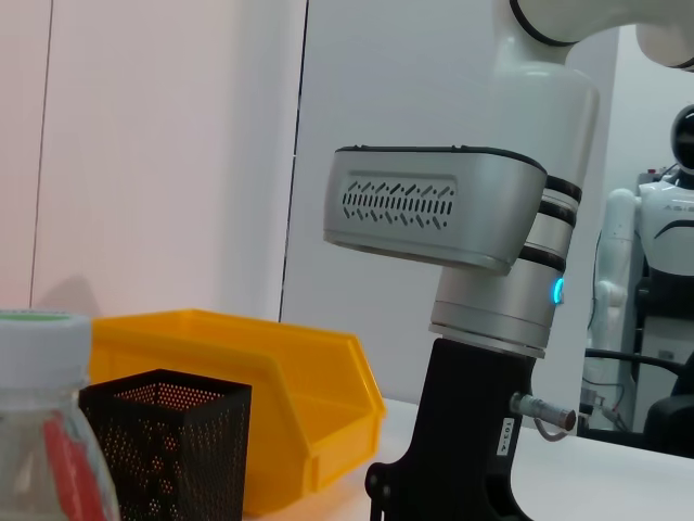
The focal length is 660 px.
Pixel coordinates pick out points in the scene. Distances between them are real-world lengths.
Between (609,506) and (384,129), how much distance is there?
506 millimetres

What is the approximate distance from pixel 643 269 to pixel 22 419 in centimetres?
235.2

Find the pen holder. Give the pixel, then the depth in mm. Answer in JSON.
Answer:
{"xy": [163, 446], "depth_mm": 343}

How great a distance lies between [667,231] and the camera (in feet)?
6.845

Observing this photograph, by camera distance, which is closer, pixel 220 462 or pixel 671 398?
pixel 220 462

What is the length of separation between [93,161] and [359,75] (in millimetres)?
388

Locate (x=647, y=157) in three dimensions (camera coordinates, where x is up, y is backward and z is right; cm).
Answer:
(37.2, -235.4, 108.7)

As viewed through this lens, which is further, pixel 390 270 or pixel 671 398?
pixel 671 398

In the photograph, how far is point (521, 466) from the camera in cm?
63.0

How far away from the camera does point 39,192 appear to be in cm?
56.0

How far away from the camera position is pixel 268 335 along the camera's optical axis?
0.593 metres

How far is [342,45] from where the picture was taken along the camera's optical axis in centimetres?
86.9

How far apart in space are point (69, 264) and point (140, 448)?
0.977 ft

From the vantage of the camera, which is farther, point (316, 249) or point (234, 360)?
point (316, 249)

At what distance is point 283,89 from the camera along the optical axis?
86.7 cm

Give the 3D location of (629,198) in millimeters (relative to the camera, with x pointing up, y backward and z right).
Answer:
(212, -2164, 940)

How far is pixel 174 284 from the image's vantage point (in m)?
0.721

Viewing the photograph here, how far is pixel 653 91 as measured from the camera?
2345mm
